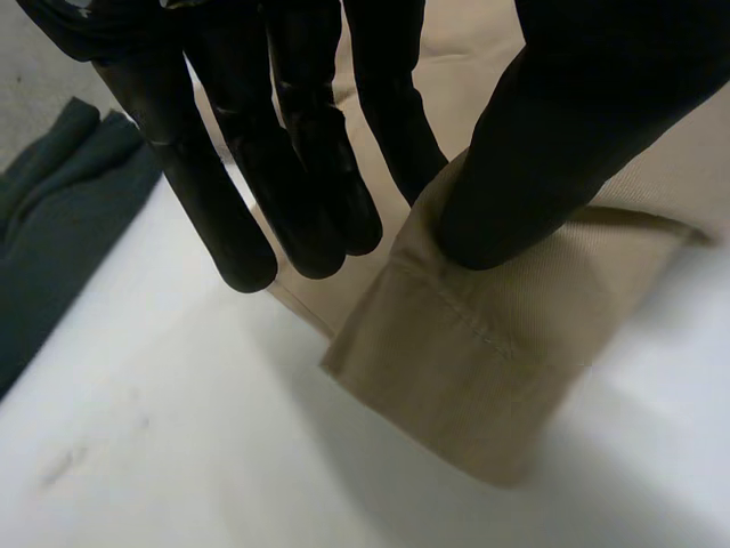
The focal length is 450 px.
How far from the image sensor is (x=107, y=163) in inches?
16.72

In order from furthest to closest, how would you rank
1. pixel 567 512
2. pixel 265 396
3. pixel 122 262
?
pixel 122 262 > pixel 265 396 > pixel 567 512

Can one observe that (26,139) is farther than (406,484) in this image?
Yes

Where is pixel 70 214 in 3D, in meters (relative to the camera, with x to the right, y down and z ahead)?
(-0.239, -0.052, 0.359)

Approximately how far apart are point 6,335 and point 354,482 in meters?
0.27

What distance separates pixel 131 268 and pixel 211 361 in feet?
0.43

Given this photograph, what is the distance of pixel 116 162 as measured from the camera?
0.43 metres

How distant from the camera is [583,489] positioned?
14.4 cm

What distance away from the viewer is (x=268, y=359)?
21.8cm

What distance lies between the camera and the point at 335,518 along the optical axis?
0.17 m

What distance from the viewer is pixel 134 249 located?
13.04 inches

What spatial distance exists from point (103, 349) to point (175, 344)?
5.7cm

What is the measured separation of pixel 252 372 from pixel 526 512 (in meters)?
0.13

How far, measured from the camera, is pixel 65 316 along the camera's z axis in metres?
0.31

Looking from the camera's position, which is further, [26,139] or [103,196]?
[26,139]

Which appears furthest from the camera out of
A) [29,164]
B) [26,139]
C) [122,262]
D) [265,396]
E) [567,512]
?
[26,139]

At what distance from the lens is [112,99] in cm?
65.0

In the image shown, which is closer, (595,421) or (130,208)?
(595,421)

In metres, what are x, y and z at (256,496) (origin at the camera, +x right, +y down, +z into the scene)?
(-0.045, 0.090, 0.183)

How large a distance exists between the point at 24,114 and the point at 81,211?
37.3 cm

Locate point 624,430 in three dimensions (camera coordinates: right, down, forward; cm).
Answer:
(8.7, 5.2, 15.0)

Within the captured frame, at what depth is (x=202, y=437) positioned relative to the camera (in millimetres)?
203

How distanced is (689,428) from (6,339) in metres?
0.38
